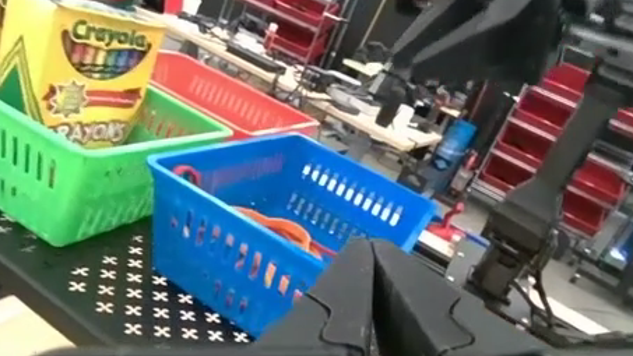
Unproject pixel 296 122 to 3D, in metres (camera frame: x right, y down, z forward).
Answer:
(-0.016, -0.046, 0.376)

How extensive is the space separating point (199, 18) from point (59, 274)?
2.556 m

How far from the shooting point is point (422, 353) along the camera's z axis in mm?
65

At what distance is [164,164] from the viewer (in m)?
0.200

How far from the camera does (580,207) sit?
12.233 ft

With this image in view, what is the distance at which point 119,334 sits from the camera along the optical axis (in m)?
0.176

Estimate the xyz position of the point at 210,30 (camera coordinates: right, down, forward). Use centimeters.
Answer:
(-56.2, -78.5, 242.4)

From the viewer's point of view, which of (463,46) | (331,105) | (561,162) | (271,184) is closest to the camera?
(463,46)

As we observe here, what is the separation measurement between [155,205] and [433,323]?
0.159 m

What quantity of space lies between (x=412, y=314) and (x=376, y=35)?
4.799m

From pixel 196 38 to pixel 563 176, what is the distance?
1.979 metres

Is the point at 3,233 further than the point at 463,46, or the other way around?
the point at 463,46

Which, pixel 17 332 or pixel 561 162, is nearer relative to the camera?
pixel 17 332

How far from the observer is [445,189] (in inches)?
145.23

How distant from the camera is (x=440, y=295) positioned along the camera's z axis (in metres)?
0.072

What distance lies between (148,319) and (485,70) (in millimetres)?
208

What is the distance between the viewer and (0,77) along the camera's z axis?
0.696 ft

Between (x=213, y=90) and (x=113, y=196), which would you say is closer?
(x=113, y=196)

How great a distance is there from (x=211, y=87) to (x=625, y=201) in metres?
4.114

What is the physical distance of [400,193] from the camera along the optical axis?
0.981 ft

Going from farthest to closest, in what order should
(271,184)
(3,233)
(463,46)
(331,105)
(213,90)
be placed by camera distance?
(331,105) > (213,90) > (271,184) > (463,46) > (3,233)

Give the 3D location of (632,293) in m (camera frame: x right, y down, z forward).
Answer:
(2.416, 0.888, 3.345)

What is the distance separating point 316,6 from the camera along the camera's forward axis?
4.648 meters
